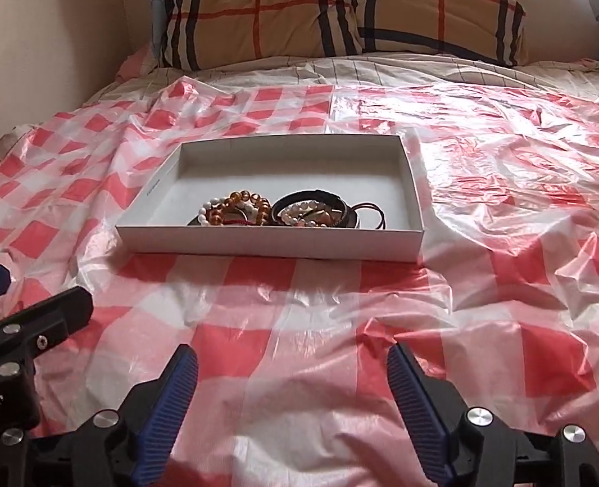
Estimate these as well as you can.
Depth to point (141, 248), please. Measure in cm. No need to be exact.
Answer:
33
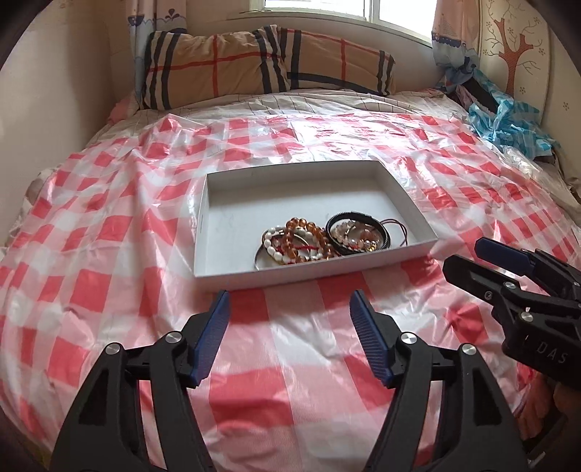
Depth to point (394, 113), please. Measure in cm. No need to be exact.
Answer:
65
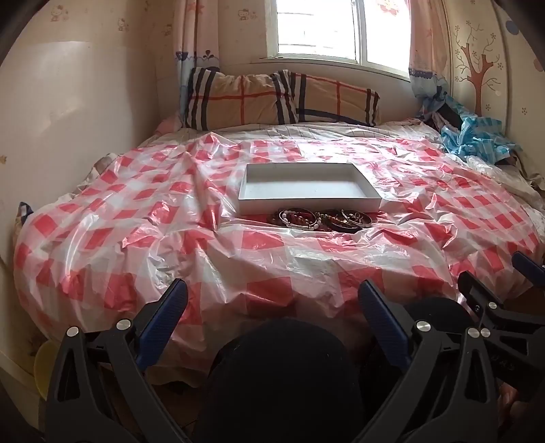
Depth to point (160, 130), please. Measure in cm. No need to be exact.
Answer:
101
